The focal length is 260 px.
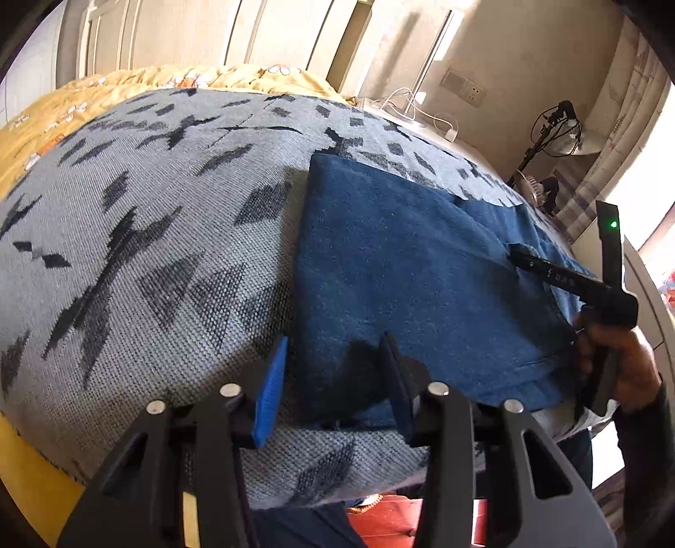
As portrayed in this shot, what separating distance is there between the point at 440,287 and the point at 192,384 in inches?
6.07

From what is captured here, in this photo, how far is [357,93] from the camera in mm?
741

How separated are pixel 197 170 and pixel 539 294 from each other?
0.36 metres

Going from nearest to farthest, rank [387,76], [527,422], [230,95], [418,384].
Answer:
1. [527,422]
2. [418,384]
3. [230,95]
4. [387,76]

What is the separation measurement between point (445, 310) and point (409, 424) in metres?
0.10

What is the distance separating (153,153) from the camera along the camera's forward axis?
8.18 inches

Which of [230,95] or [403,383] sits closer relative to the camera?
[403,383]

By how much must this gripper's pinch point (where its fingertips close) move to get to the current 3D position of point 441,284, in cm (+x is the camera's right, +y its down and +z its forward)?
(7.1, -3.0, 3.6)

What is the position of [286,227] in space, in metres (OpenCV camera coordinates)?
(-0.034, -0.034, 0.172)

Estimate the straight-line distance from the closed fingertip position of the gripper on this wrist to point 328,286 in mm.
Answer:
31

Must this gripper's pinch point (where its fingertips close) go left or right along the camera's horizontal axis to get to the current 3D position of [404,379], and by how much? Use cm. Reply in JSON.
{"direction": "right", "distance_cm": 2.4}

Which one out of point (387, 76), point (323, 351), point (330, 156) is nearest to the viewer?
point (323, 351)

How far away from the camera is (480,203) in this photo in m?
0.28

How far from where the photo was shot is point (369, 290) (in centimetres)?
14.4

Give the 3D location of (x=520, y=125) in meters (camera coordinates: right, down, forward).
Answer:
(0.730, -0.603, 0.711)

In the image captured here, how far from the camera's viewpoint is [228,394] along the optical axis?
0.238ft

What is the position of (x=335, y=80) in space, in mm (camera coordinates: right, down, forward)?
(-4, -665, 701)

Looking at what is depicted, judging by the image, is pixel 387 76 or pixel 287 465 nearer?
pixel 287 465

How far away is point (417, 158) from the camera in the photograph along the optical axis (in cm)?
37.0

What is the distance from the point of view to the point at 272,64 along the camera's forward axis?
0.65m

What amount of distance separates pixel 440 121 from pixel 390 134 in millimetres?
548

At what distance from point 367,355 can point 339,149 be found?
248mm

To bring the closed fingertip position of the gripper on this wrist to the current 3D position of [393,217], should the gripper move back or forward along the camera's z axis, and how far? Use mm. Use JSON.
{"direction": "forward", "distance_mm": 54}

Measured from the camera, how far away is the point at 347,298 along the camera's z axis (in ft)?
0.45

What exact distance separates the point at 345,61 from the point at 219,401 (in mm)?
946

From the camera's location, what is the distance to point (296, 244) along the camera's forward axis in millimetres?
153

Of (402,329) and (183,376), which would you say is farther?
(402,329)
